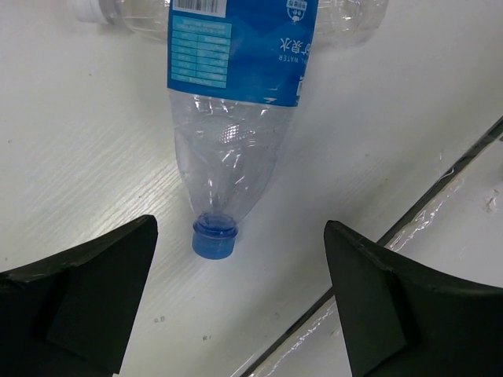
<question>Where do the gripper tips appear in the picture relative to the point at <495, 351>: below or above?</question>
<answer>Above.</answer>
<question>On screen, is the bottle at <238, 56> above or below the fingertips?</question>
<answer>Above.</answer>
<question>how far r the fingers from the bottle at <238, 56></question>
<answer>About 90 mm.</answer>
